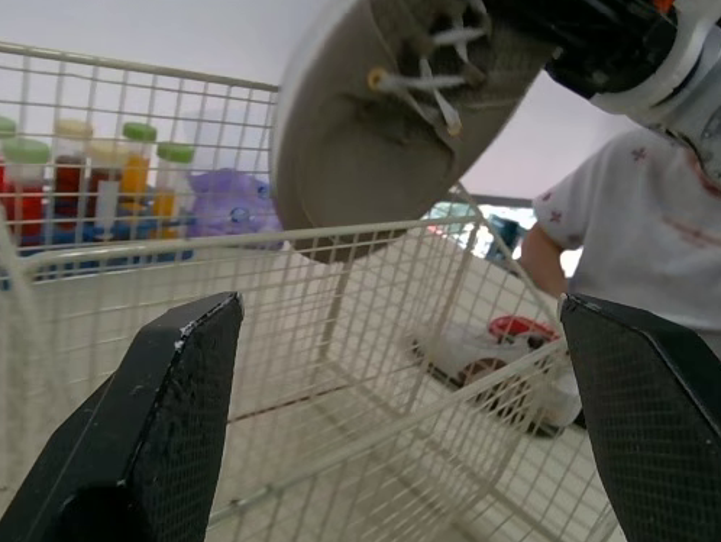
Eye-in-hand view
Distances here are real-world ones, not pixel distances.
Euclidean distance point (675, 367) to point (611, 438)	0.8 in.
point (594, 16) vs point (675, 367) nearer	Point (675, 367).
Distance (point (685, 260), point (663, 496))	39.3 in.
point (663, 496) range from camera	2.8 in.
nearer item, point (352, 239) vs point (685, 260)	Point (352, 239).
